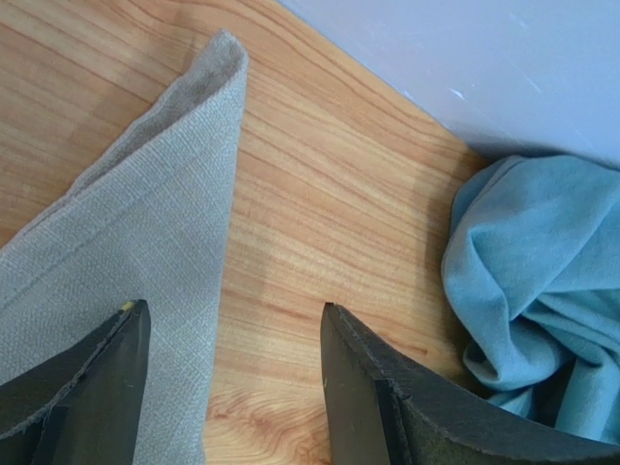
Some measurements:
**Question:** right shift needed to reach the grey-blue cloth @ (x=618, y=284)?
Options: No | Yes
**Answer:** Yes

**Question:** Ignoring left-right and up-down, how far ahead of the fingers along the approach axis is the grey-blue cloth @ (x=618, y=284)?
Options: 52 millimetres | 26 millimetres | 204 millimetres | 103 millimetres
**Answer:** 52 millimetres

